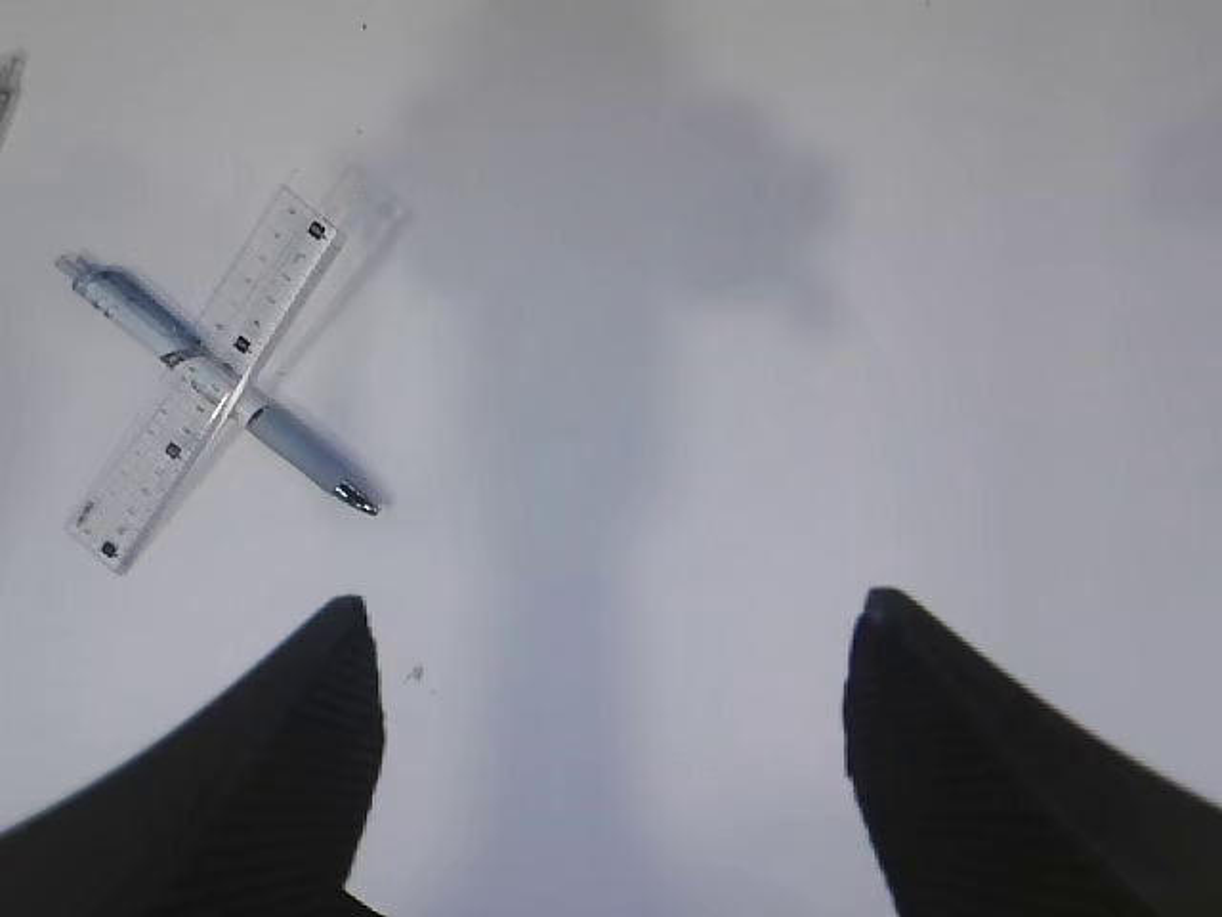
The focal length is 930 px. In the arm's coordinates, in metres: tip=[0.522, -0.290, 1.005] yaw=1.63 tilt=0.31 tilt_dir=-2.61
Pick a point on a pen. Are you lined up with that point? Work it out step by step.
Pen: pixel (107, 287)
Going straight down, the gripper lands at: (682, 407)
Error right in the picture: about -0.208 m
Error up in the picture: about 0.041 m
Picture right, in the arm's axes = (cos(yaw), sin(yaw)) = (cos(1.63), sin(1.63)) = (-0.059, 0.998)
Picture up, in the arm's axes = (-sin(yaw), cos(yaw)) = (-0.998, -0.059)
Move = error right * picture right + error up * picture up = -0.208 * (-0.059, 0.998) + 0.041 * (-0.998, -0.059) = (-0.029, -0.210) m
New position = tip + move = (0.522, -0.290) + (-0.029, -0.210) = (0.493, -0.500) m
Length of the move = sqrt((-0.029)^2 + (-0.210)^2) = 0.212 m
Lined up (within 0.02 m)? 0.212 >= 0.02, so no
